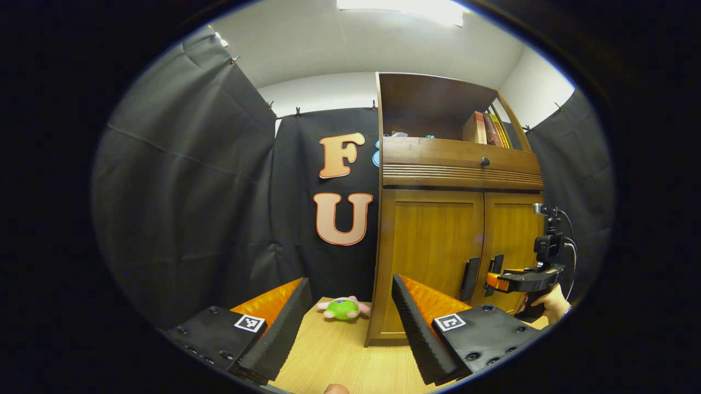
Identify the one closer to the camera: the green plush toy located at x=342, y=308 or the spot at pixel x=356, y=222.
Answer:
It's the green plush toy located at x=342, y=308.
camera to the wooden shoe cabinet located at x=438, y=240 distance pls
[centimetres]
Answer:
39.5 centimetres from the camera.
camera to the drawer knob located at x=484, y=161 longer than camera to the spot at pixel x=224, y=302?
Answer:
no
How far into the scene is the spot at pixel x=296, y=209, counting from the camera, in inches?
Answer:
Roughly 41.2 inches.
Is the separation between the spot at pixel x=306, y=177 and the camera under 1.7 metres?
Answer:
yes
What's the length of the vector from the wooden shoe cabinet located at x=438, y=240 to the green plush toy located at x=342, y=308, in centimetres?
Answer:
Just about 50.8 centimetres.
